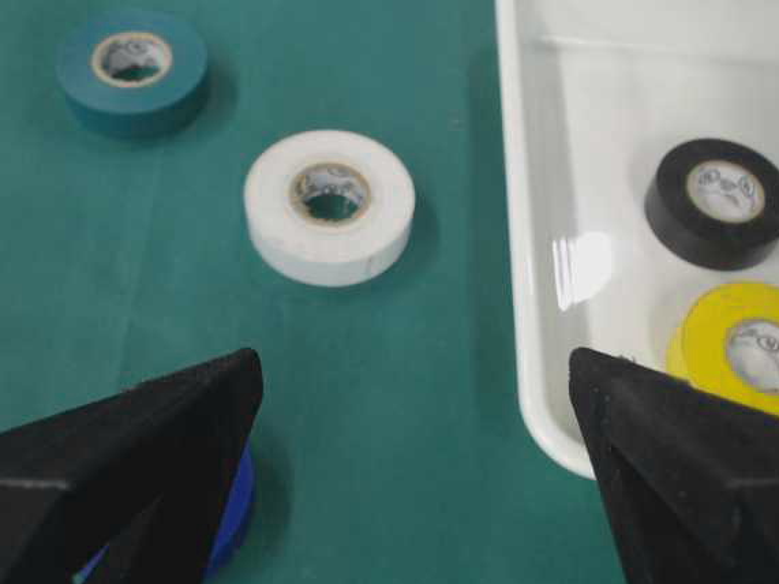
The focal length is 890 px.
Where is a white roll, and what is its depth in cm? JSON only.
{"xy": [319, 251], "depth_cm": 37.8}
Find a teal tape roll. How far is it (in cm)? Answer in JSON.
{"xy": [131, 67], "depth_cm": 44.2}
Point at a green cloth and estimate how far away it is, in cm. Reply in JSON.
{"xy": [414, 511], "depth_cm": 34.1}
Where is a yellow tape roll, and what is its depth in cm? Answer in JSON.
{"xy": [753, 344], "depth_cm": 38.3}
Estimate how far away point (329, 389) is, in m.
0.364
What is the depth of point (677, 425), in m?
0.108
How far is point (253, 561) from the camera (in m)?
0.324
